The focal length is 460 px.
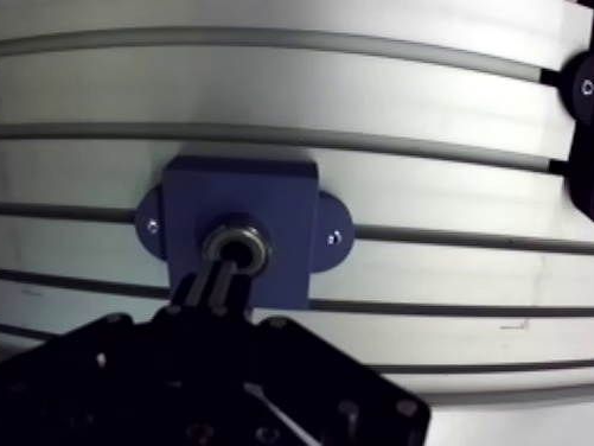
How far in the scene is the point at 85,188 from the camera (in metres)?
0.24

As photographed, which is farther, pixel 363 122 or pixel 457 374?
pixel 457 374

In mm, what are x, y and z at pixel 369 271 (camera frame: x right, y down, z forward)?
(42, 28, 259)

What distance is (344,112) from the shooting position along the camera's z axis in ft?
0.73

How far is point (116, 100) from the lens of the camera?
219 mm

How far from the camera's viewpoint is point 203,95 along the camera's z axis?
0.22 meters

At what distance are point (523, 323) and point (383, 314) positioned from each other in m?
0.10

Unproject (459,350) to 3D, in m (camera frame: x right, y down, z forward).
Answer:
(0.109, 0.085, 0.284)

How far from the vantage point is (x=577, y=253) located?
0.834 ft

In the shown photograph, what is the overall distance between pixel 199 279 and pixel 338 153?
0.350 ft

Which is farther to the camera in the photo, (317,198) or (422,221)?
(422,221)

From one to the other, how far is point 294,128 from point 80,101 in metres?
0.12

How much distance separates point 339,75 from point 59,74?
149 mm

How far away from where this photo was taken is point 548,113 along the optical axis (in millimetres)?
217

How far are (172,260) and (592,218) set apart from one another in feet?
0.77

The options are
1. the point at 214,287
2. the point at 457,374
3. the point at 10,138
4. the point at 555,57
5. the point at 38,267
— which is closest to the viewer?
the point at 214,287

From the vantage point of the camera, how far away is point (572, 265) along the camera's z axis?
0.839 feet

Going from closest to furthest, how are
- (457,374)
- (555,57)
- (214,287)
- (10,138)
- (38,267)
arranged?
(214,287), (555,57), (10,138), (38,267), (457,374)

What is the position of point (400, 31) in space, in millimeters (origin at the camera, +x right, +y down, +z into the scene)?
(50, -93, 203)

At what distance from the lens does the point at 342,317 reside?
27.2 centimetres

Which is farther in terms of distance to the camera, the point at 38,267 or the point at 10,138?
the point at 38,267

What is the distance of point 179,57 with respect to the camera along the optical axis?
0.691ft

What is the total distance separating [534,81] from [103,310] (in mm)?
296
